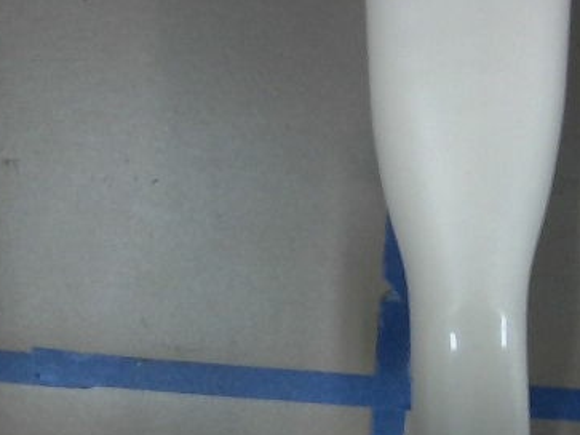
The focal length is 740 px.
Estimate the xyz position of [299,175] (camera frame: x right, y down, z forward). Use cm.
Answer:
(0.3, -1.1, 20.0)

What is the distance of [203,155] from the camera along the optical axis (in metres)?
0.20

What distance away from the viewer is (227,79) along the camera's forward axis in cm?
19.8

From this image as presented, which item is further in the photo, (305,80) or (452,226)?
(305,80)

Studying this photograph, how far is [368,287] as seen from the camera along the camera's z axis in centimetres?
20.3

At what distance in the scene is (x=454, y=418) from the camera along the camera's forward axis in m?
0.14

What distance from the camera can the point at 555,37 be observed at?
0.13 meters

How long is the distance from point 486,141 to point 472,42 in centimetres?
1.8

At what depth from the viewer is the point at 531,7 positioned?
0.422 feet

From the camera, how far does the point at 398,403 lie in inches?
8.19

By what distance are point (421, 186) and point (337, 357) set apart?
3.31 inches

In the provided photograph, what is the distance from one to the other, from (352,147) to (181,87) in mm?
47

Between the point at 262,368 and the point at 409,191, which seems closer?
the point at 409,191

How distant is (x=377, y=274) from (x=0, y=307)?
0.11 metres

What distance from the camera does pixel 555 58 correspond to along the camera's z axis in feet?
0.43

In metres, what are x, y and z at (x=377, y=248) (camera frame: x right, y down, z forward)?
(0.024, 0.008, 0.201)

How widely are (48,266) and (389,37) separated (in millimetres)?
124

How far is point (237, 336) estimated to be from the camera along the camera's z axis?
8.28 inches

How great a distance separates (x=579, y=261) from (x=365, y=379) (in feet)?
0.22

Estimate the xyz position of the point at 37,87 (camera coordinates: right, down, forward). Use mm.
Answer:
(-66, -34, 204)

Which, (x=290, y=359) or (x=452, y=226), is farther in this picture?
(x=290, y=359)
